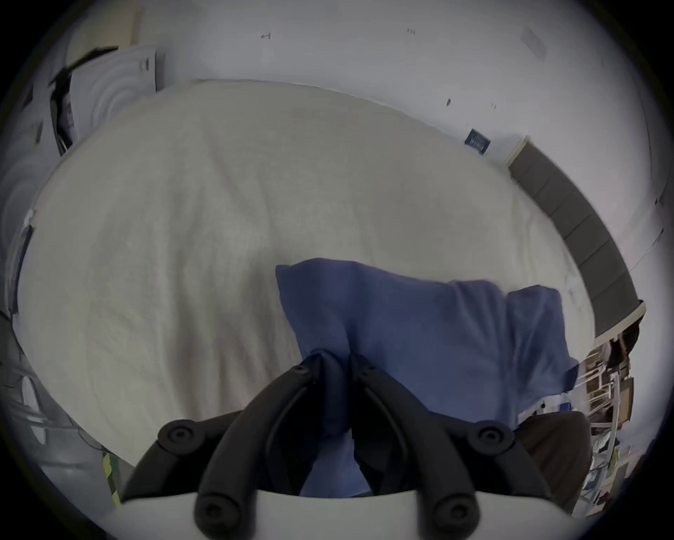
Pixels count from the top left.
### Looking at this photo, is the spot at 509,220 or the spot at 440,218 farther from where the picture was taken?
spot at 509,220

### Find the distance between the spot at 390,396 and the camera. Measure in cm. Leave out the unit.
6.6

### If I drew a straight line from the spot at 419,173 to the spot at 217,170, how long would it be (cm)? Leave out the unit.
32.9

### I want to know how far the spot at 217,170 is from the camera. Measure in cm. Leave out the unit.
15.7

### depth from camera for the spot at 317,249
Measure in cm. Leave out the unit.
15.7

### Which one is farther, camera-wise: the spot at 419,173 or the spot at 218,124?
spot at 419,173

